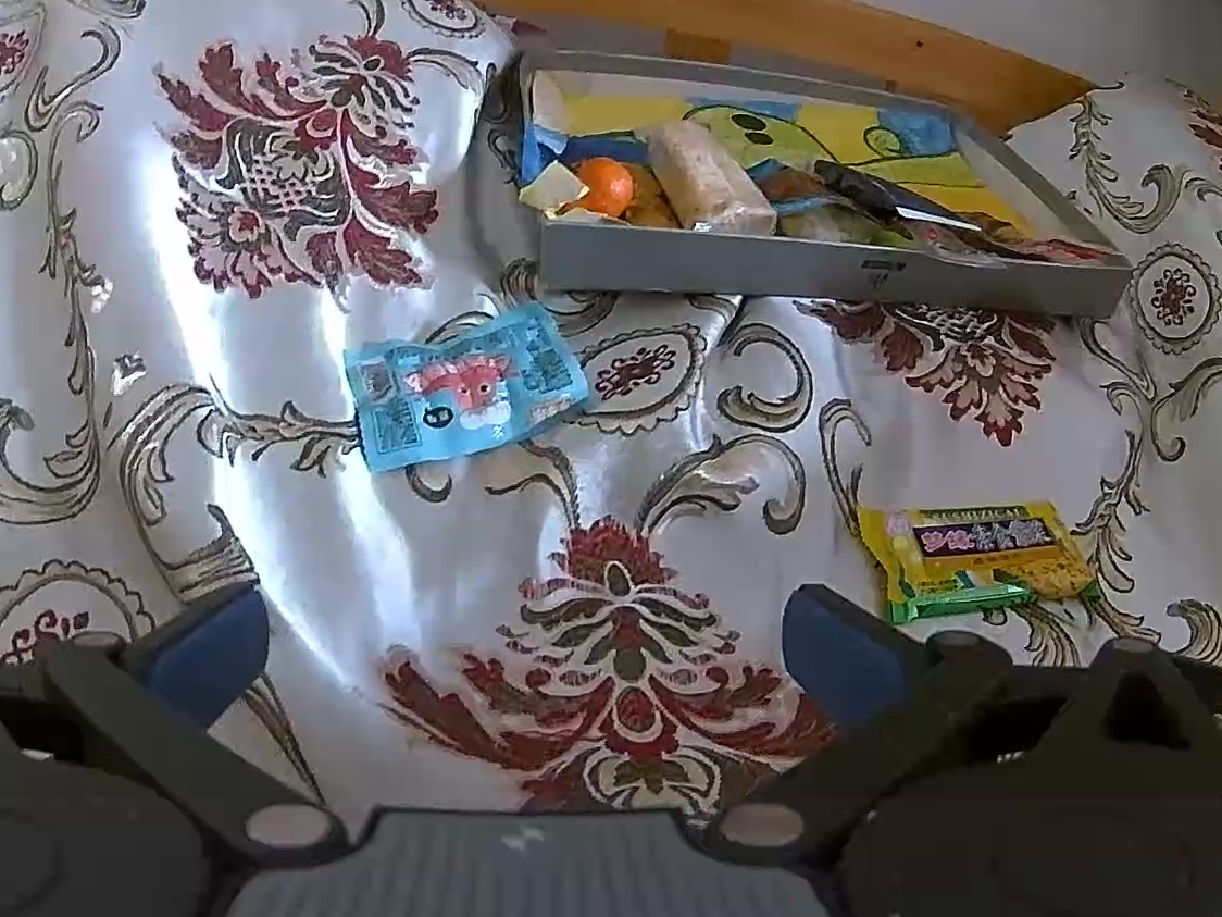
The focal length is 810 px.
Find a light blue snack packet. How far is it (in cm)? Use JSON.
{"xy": [466, 386], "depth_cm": 31.2}
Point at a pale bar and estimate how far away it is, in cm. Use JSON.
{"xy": [711, 174], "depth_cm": 39.1}
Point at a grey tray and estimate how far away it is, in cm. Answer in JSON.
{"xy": [825, 277], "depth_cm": 36.7}
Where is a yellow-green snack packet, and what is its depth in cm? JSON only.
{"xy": [977, 560], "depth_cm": 28.4}
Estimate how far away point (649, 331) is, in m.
0.365
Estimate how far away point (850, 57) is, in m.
0.553
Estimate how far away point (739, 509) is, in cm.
29.8
